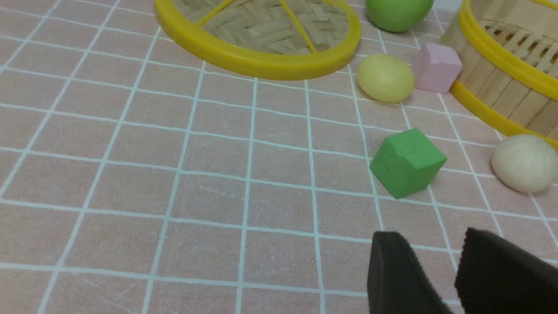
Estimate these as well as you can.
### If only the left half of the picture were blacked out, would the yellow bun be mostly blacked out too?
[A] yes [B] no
[B] no

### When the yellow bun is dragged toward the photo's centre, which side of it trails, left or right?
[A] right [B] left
[A] right

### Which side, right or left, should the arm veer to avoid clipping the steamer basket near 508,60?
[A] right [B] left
[B] left

